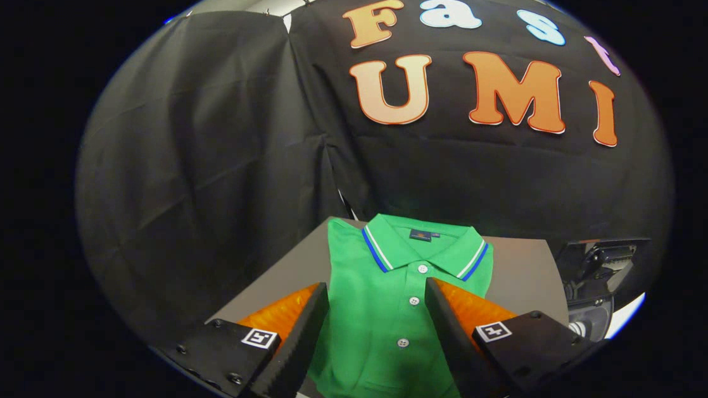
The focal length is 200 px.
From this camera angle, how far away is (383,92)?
70.0cm

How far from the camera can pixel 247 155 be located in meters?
0.635

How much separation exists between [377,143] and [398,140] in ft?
0.330

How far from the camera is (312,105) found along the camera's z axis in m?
0.811

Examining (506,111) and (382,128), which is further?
(382,128)

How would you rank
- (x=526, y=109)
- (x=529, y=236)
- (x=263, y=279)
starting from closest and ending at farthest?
(x=263, y=279) < (x=526, y=109) < (x=529, y=236)

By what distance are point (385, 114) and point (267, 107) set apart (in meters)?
0.472

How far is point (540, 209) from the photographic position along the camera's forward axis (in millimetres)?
578

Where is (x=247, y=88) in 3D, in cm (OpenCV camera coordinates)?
(-40.3, -45.7, 56.0)

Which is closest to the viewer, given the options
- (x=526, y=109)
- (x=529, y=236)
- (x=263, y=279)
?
(x=263, y=279)

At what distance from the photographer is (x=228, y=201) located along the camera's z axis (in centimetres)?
59.9

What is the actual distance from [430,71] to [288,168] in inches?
27.52

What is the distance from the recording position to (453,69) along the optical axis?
514mm

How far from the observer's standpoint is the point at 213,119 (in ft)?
1.598

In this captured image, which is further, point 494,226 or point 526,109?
point 494,226

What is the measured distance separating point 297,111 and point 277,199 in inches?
16.79

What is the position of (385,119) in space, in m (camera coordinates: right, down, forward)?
(0.121, -0.371, 0.762)

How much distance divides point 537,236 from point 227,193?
1.287 meters

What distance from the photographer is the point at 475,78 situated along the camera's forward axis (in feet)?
1.611

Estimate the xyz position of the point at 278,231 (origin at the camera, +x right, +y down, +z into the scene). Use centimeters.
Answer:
(-31.5, 15.5, 79.4)

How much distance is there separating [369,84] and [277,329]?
88.2 centimetres

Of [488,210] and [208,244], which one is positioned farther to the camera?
[488,210]

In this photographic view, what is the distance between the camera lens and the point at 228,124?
54.6cm
